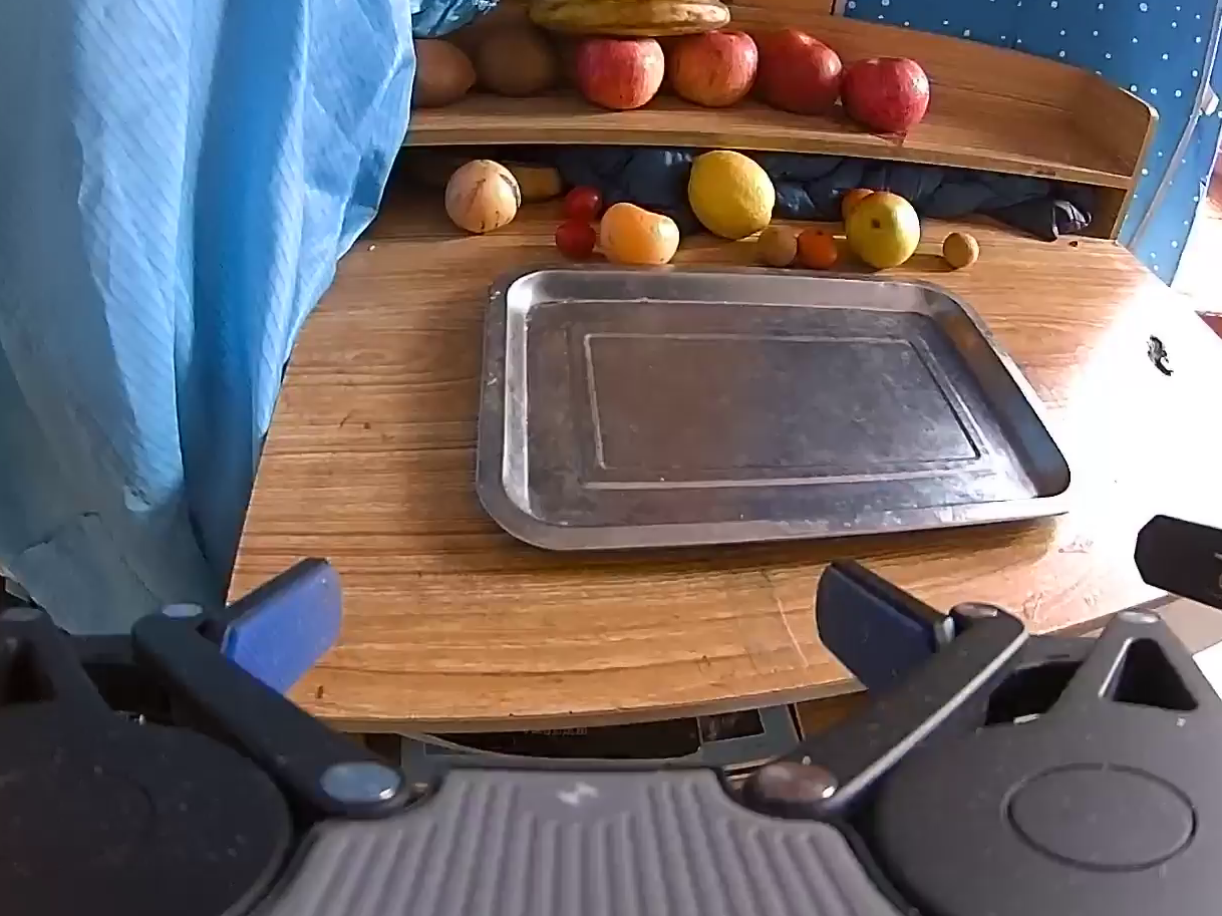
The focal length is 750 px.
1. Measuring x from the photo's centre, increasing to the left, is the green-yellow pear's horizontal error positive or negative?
negative
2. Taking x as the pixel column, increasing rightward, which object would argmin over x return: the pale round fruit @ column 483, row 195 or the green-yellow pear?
the pale round fruit
